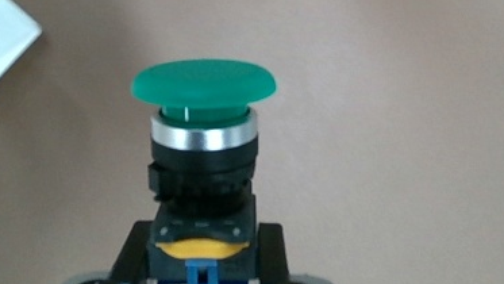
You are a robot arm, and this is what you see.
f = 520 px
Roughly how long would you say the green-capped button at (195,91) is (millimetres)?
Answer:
approximately 39 mm
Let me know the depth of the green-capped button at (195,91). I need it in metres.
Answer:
approximately 0.139 m
